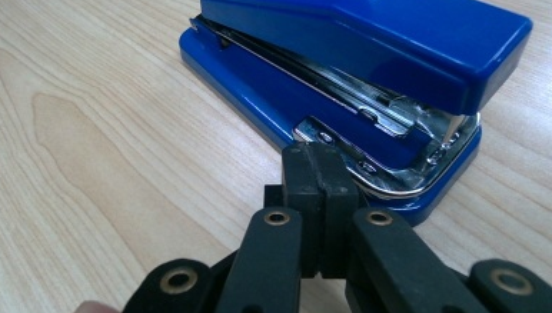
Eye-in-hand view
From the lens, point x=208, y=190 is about one hundred eighteen millimetres away.
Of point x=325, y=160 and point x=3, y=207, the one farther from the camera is point x=3, y=207.
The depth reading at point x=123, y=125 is one hundred forty millimetres.
